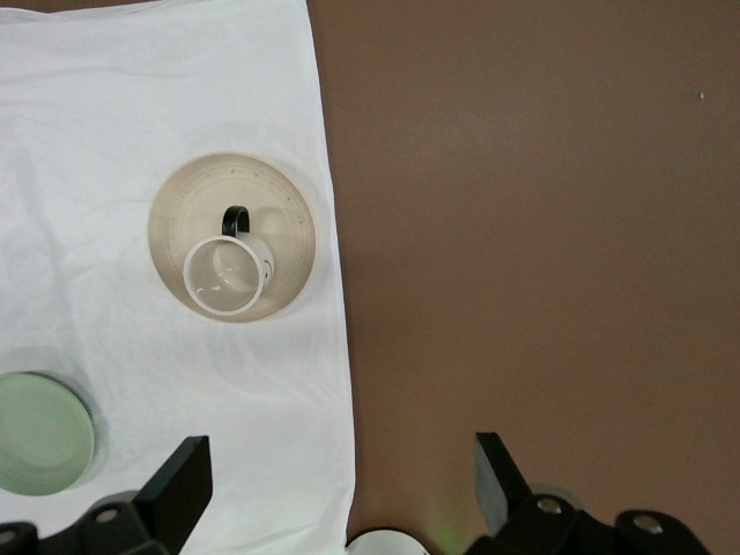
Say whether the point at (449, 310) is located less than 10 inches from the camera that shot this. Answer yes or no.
no
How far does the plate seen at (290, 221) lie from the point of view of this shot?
23.3 inches
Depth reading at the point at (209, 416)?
25.8 inches
